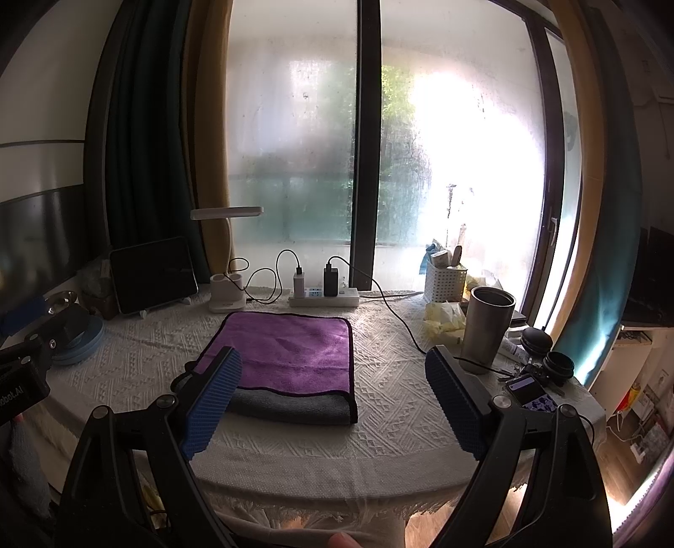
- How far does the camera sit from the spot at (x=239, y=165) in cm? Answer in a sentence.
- The spot at (x=239, y=165) lies at roughly 75 cm from the camera.
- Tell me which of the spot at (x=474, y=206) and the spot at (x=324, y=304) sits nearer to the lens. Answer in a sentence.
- Of the spot at (x=324, y=304) and the spot at (x=474, y=206), the one nearer the lens is the spot at (x=324, y=304).
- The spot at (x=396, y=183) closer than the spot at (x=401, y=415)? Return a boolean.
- False
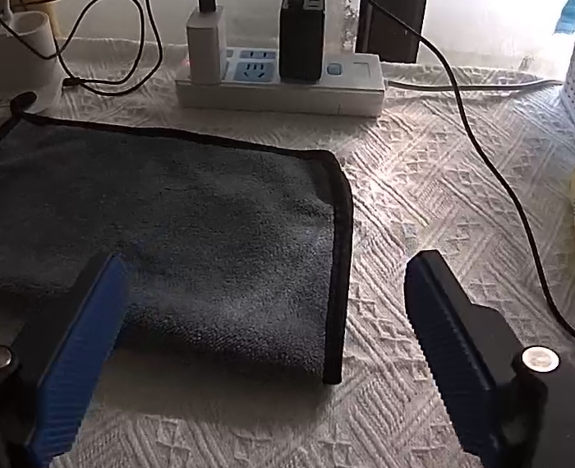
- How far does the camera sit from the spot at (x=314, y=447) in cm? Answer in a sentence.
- The spot at (x=314, y=447) lies at roughly 25 cm from the camera.
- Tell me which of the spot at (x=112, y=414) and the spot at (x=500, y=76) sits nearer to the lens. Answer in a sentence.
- Of the spot at (x=500, y=76) and the spot at (x=112, y=414), the one nearer the lens is the spot at (x=112, y=414).
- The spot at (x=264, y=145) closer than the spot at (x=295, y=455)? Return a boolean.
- False
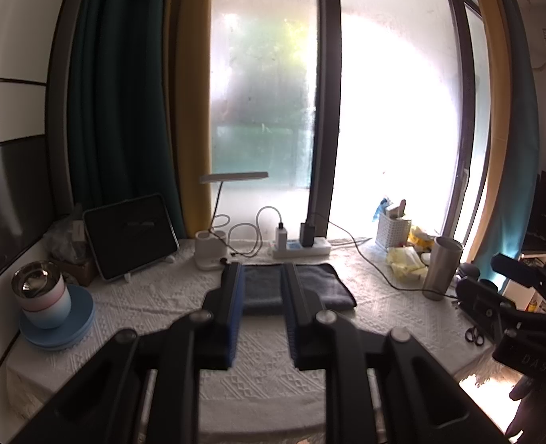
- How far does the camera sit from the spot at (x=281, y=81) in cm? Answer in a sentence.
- The spot at (x=281, y=81) lies at roughly 74 cm from the camera.
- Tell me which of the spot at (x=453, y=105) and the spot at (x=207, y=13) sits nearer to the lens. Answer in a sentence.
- Of the spot at (x=207, y=13) and the spot at (x=453, y=105), the one nearer the lens is the spot at (x=207, y=13).
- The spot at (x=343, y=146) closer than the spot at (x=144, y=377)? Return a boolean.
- False
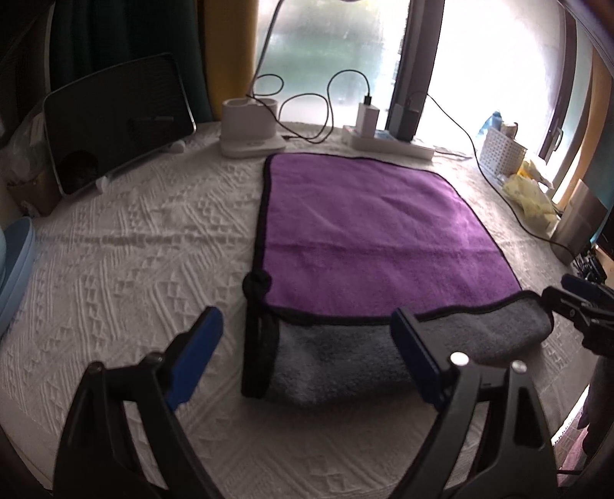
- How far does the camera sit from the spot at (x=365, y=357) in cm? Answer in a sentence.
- The spot at (x=365, y=357) lies at roughly 12 cm from the camera.
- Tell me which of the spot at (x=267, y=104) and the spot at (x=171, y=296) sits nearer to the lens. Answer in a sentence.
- Of the spot at (x=171, y=296) and the spot at (x=267, y=104), the one nearer the lens is the spot at (x=171, y=296).
